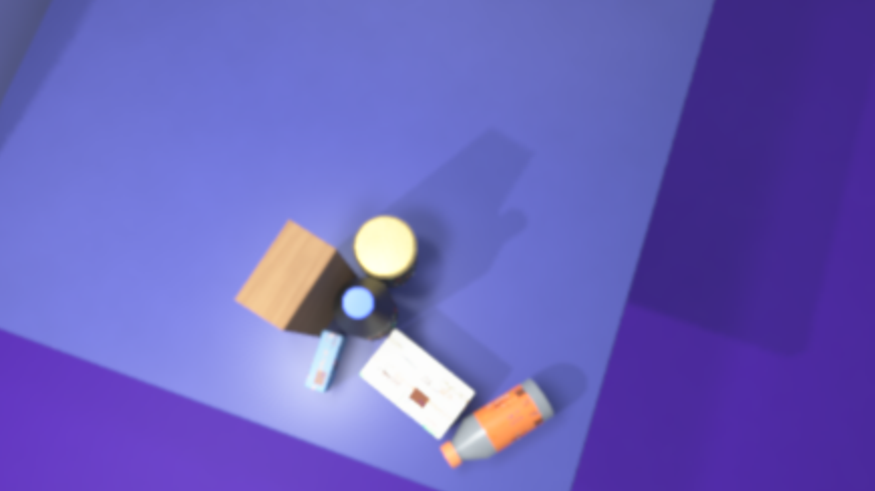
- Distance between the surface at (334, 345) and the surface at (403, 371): 9.0 cm
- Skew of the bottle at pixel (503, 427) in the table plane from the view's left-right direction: 32 deg
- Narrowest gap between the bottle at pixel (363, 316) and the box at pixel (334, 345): 1.0 cm
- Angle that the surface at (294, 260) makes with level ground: 0 deg
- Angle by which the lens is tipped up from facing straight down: 11 deg
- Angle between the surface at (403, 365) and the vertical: 90 deg
